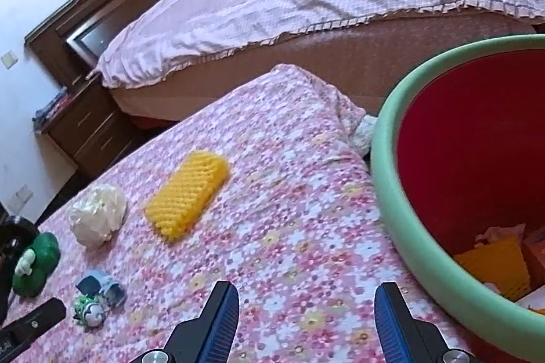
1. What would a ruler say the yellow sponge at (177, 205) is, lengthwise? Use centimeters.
Approximately 8.0 centimetres.
